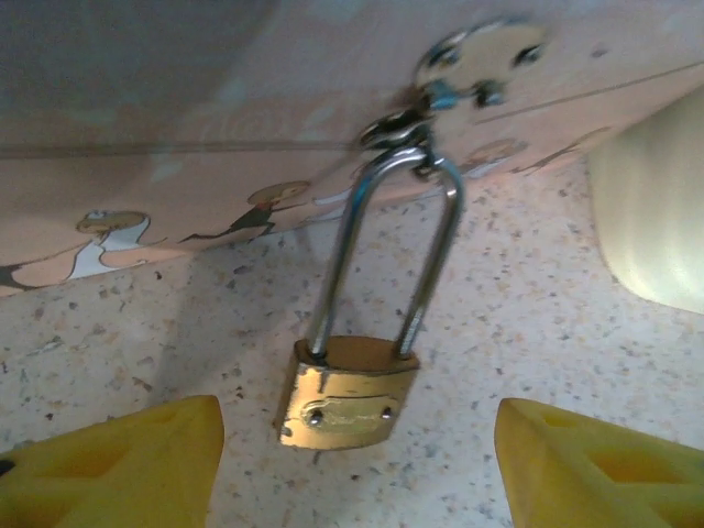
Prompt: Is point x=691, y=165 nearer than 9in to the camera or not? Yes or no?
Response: yes

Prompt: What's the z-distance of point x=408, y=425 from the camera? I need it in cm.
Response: 12.1cm

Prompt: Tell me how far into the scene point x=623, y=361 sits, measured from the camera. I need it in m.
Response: 0.159m

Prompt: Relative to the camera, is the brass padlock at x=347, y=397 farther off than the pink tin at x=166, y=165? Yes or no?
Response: yes

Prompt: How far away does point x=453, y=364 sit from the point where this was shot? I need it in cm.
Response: 13.2cm

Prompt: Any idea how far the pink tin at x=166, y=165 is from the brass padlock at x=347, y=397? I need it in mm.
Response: 61mm

